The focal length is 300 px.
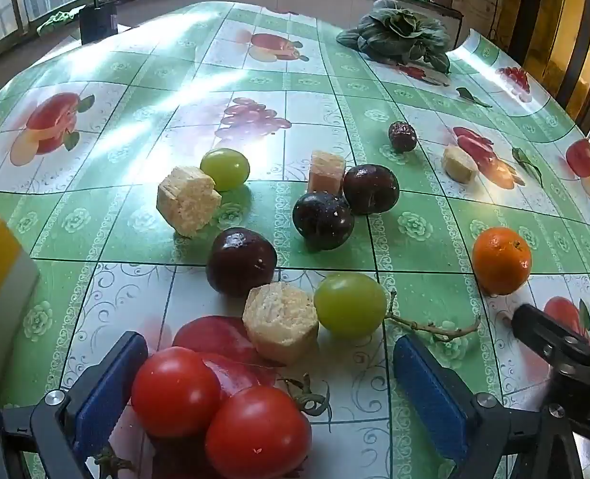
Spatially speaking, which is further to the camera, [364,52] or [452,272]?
[364,52]

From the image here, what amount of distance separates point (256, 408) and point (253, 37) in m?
0.415

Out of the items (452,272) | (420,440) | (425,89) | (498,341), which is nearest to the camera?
(420,440)

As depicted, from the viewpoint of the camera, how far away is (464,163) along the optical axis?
0.600ft

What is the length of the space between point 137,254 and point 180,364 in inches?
2.96

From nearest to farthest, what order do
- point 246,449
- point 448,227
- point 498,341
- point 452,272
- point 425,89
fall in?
1. point 246,449
2. point 498,341
3. point 452,272
4. point 448,227
5. point 425,89

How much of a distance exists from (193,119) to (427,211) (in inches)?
7.30

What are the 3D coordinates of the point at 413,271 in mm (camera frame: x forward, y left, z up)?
(139, -60, -15)

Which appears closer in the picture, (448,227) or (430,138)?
(448,227)

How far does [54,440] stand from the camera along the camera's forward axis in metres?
0.039

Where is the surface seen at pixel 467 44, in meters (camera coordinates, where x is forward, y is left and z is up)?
(0.409, -0.344, 0.384)

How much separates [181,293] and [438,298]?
0.122 meters

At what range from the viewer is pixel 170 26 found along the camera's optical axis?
0.288 m

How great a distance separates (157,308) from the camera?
0.385ft

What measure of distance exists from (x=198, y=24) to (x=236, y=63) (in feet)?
0.381

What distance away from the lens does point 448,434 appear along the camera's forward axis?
0.063m

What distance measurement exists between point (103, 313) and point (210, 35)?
0.354 meters

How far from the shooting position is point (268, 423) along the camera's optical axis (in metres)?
0.069

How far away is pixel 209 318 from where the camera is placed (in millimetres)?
117

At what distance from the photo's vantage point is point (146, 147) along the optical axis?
0.626 ft

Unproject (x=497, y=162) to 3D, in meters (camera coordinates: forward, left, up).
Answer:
(0.221, -0.189, 0.074)

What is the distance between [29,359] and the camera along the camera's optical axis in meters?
0.091

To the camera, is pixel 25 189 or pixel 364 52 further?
pixel 364 52
